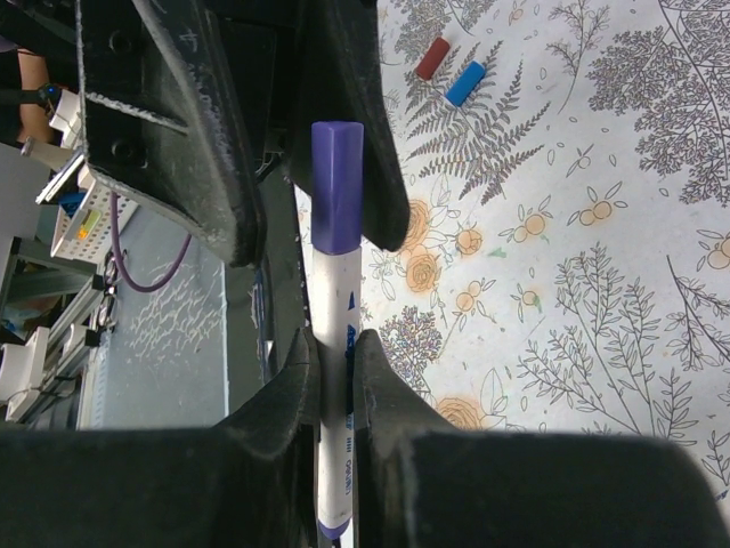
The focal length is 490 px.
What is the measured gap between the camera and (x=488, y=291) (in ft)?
0.978

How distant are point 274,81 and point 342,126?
0.245 ft

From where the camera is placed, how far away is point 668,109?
252 mm

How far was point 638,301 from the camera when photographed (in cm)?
23.9

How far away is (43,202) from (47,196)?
0.011 metres

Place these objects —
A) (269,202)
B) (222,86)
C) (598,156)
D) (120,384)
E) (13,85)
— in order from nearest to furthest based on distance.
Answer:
(222,86)
(598,156)
(269,202)
(120,384)
(13,85)

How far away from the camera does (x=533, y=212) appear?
0.291 meters

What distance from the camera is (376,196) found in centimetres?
12.8

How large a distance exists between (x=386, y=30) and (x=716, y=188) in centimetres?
31.5

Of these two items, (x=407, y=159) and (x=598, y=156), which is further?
(x=407, y=159)

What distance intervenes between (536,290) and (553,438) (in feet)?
0.836

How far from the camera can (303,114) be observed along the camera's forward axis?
0.160 metres

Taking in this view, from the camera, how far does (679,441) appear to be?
0.212m

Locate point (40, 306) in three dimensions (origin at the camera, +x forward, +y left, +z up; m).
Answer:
(2.962, 2.029, -0.203)

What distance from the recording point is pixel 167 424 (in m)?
0.541

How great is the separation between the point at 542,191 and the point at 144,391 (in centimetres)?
53.6

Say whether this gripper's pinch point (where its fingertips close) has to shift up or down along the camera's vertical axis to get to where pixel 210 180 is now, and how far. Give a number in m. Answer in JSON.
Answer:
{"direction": "up", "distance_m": 0.041}

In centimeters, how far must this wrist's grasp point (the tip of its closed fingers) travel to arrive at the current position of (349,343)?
2.5

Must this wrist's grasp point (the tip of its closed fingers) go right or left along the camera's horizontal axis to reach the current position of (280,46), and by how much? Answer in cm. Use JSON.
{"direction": "left", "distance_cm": 2.1}

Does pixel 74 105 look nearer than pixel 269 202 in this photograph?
No

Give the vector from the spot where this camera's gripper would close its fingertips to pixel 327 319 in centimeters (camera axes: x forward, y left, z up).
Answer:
(-2.5, 0.1, 0.9)

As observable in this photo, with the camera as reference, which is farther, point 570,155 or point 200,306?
point 200,306

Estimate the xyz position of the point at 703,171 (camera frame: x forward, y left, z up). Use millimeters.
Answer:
(234, -156, 47)

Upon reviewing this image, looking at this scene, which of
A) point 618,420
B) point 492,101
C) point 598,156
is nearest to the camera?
point 618,420

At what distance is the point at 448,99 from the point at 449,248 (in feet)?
0.360

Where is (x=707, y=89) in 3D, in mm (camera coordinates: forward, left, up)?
(243, -163, 88)

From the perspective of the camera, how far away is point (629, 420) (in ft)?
0.747
